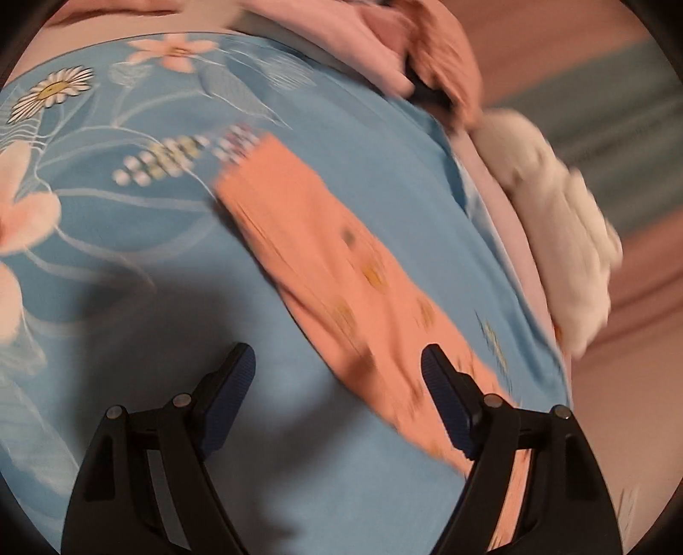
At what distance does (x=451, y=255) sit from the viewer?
0.288m

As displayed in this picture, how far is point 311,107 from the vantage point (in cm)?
21.8

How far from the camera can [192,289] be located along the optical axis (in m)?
0.107

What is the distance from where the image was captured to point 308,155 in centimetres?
19.5

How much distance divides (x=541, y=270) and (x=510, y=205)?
0.407ft

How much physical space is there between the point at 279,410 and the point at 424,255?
0.200m

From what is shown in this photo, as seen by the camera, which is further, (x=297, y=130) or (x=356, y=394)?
(x=297, y=130)

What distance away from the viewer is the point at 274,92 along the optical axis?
19.5 cm

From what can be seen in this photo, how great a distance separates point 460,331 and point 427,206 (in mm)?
146

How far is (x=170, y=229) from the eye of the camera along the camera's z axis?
10.7cm

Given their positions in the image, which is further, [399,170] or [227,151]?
[399,170]

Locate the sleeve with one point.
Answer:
[324, 273]

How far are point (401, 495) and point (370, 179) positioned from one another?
0.898 ft

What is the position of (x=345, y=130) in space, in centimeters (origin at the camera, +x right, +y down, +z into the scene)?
(0.4, -15.1, 23.7)

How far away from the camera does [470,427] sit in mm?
65

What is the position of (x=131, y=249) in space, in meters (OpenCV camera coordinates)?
(-0.098, -0.014, 0.093)

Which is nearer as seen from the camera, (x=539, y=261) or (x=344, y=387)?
(x=344, y=387)

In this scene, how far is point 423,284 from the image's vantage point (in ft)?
0.777
